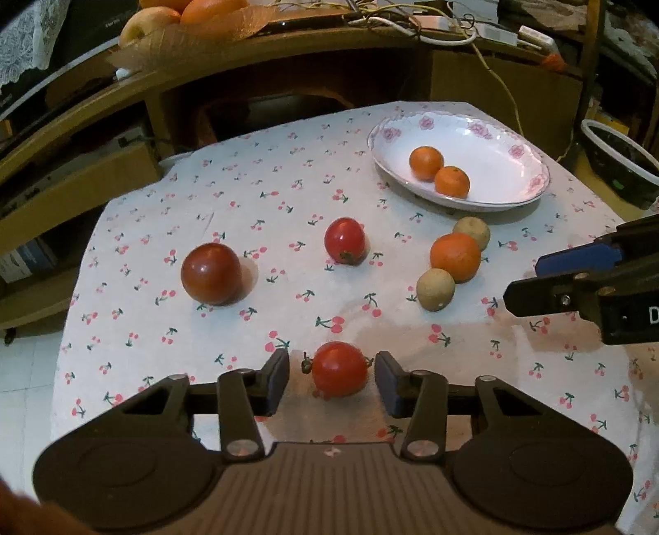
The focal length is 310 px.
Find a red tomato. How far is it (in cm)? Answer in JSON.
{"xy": [344, 236], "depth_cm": 20.1}
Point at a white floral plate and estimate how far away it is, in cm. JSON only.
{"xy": [506, 171], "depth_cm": 26.2}
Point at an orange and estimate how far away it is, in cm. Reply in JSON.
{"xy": [454, 253], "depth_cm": 18.2}
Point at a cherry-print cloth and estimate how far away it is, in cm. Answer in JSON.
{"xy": [264, 194], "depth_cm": 27.4}
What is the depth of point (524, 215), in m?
0.234
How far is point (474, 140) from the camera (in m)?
0.293
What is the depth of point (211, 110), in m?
0.364
